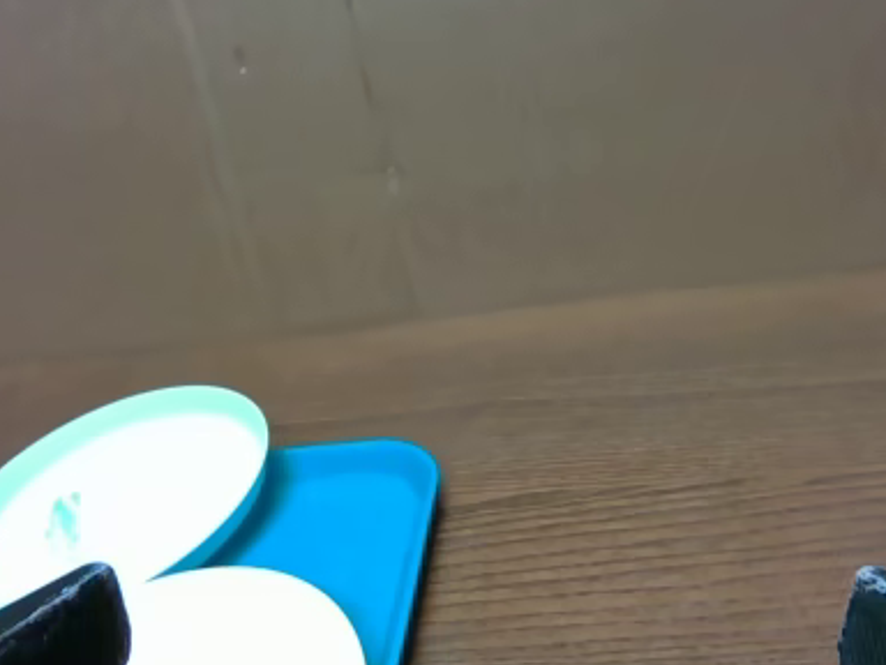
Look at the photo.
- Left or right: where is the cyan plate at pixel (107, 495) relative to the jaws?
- Left
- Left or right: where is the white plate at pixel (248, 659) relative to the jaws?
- Left
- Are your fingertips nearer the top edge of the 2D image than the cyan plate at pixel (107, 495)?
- No
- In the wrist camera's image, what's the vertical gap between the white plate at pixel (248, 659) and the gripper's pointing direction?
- Down by 7.8 inches
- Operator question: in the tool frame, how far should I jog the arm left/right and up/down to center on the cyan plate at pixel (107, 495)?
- Left by 9.2 inches; down by 8.3 inches
